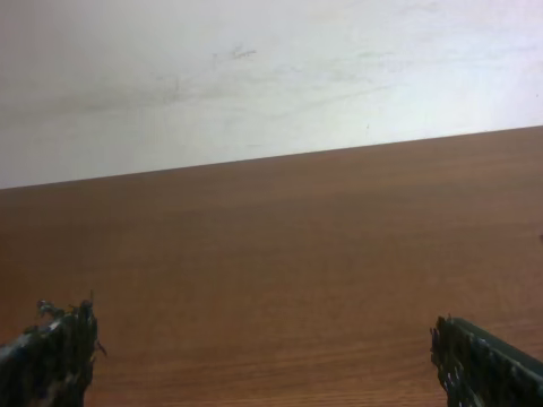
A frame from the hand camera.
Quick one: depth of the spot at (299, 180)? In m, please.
Close to 0.540 metres.

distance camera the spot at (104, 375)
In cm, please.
The camera is 29.0 centimetres from the spot at (104, 375).

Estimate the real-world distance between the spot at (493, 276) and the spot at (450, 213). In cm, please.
I'd say 10.8 centimetres.

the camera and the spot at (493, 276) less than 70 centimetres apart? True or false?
True.

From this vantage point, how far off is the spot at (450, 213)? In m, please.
0.421 metres from the camera.

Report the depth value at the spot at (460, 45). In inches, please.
21.0 inches from the camera.

